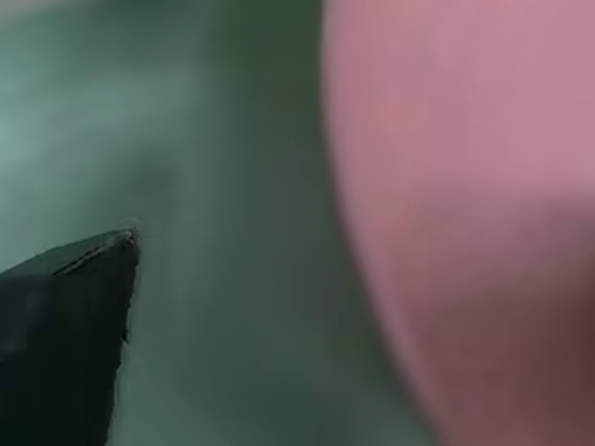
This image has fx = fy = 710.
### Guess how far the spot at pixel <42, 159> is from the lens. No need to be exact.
About 0.13 m.

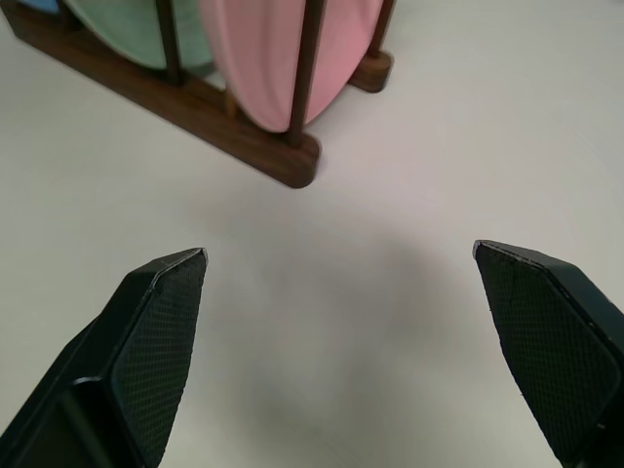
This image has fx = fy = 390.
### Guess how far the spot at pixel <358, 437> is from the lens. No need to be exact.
About 0.13 m.

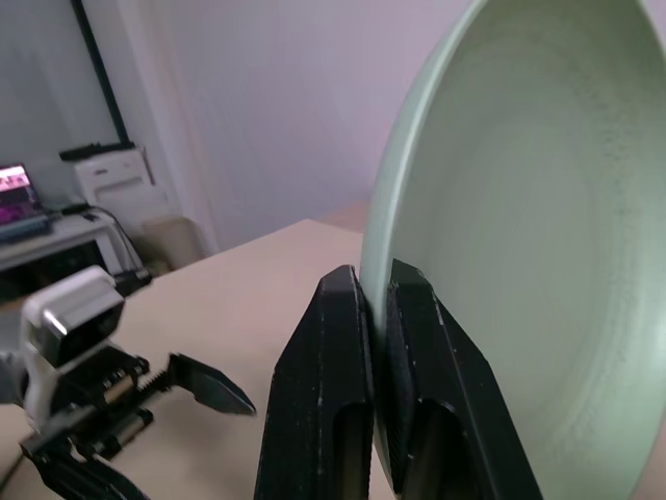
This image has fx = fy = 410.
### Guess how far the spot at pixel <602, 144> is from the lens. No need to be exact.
About 0.16 m.

